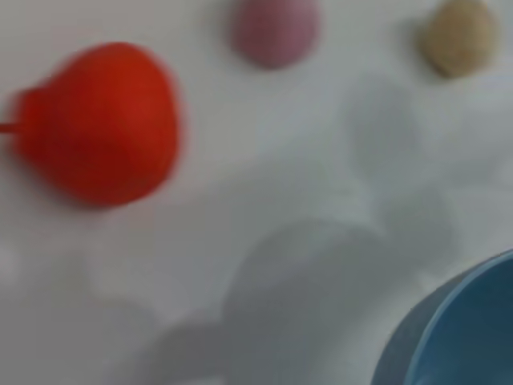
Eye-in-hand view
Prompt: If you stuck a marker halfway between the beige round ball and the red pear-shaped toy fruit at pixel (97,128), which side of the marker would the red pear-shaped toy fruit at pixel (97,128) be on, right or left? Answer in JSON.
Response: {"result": "left"}

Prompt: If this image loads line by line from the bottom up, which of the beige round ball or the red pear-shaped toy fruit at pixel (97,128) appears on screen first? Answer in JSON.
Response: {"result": "the red pear-shaped toy fruit"}

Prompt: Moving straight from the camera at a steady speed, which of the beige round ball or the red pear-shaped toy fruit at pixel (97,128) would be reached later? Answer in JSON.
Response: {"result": "the beige round ball"}

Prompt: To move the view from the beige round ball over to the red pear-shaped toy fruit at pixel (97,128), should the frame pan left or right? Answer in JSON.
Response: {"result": "left"}

